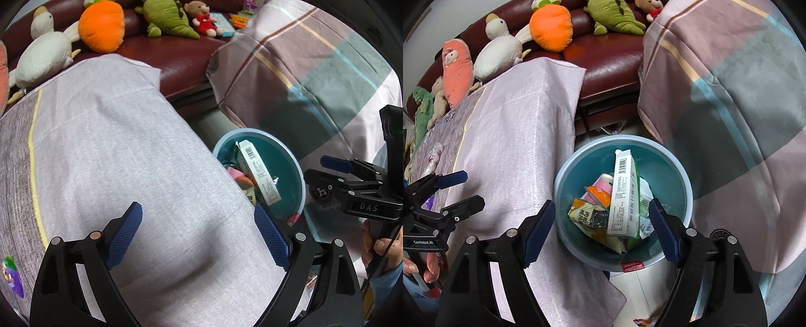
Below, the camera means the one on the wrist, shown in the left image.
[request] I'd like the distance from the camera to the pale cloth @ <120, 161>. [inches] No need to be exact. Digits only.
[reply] 7
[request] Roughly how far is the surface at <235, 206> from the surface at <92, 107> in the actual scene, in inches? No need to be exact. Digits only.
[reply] 11
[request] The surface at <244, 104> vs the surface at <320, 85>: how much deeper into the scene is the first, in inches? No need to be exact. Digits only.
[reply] 6
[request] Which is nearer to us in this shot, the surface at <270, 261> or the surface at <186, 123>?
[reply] surface at <270, 261>
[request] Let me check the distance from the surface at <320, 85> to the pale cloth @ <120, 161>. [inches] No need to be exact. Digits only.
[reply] 17
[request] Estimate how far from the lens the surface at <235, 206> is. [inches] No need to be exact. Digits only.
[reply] 7
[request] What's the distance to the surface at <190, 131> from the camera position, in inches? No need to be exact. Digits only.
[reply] 9
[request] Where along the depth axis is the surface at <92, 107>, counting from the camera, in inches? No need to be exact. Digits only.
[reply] 8
